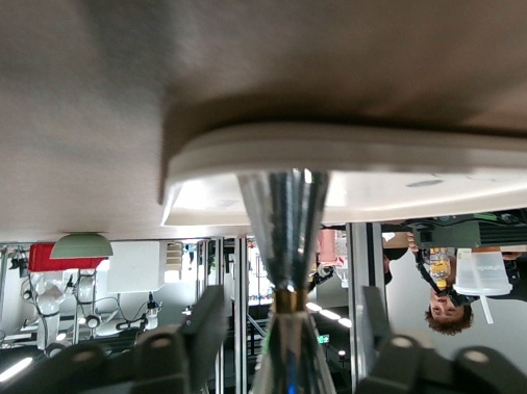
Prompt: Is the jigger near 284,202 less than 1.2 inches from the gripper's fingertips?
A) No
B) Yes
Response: A

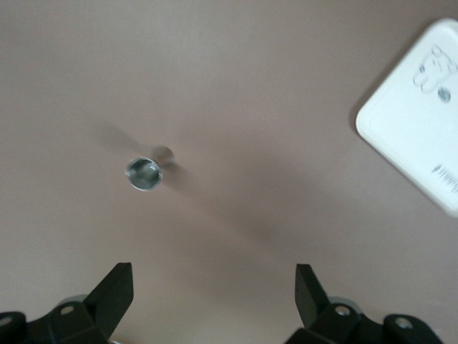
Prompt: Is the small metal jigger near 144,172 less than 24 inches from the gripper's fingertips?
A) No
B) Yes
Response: B

